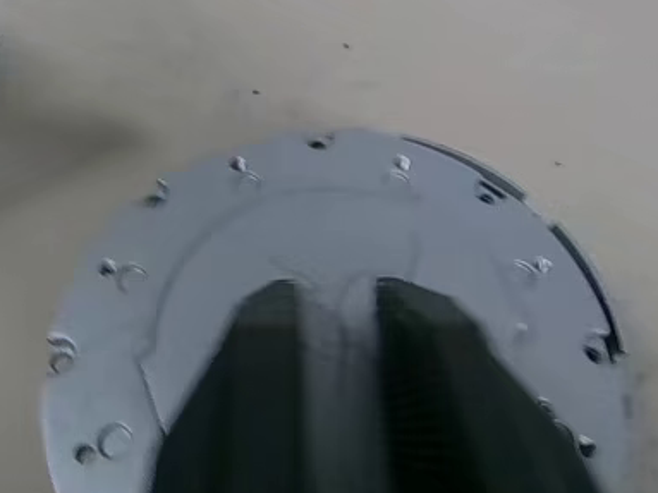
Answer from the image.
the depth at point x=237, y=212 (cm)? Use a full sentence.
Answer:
Looking through the camera, point x=237, y=212 is about 11.1 cm away.
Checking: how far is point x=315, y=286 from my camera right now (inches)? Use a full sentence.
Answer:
The estimated depth of point x=315, y=286 from the camera is 4.1 in.
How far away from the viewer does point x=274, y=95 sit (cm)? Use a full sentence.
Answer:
The distance from the camera to point x=274, y=95 is 18.8 cm.
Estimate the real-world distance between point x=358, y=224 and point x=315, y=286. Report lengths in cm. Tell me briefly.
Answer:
Straight-line distance, point x=358, y=224 to point x=315, y=286: 1.4 cm.
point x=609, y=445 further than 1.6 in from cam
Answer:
Yes.
